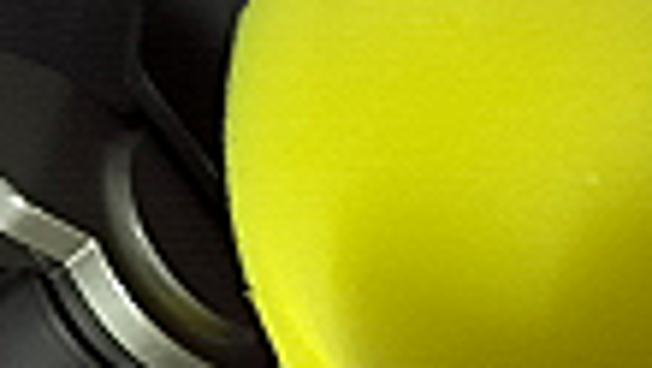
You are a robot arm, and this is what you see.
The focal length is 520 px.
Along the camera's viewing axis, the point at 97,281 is 176 millimeters out.
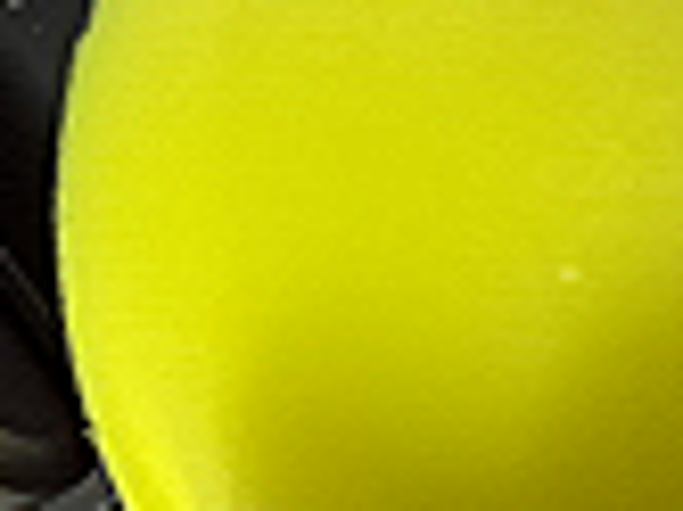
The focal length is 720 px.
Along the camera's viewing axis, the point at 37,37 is 258 millimeters out.
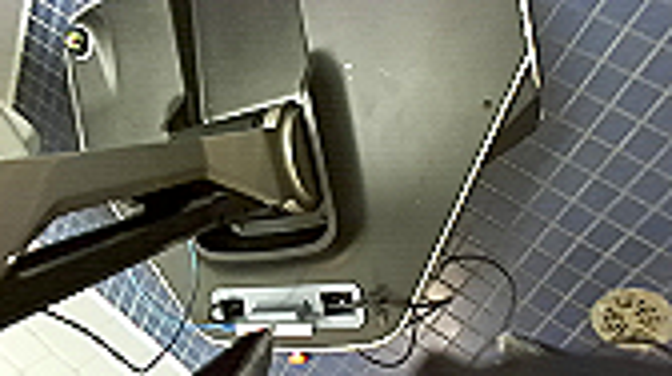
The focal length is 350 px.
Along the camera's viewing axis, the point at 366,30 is 379 millimeters out.
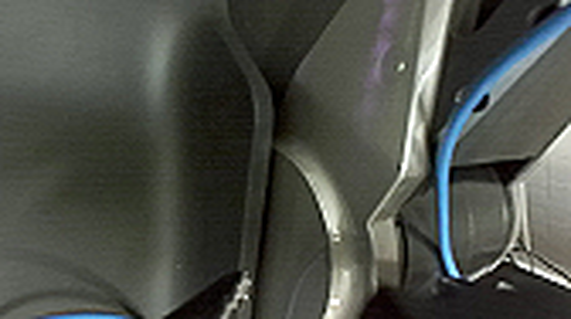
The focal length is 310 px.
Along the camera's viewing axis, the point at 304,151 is 136 millimeters out.
